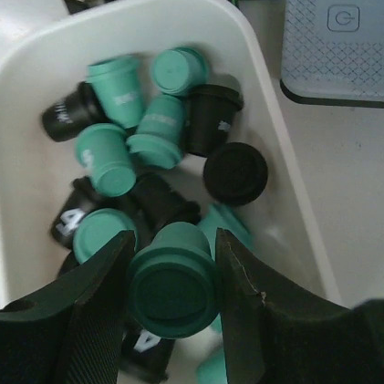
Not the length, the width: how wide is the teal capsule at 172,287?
roughly 28 millimeters
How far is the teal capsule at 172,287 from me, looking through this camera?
About 116 millimeters.
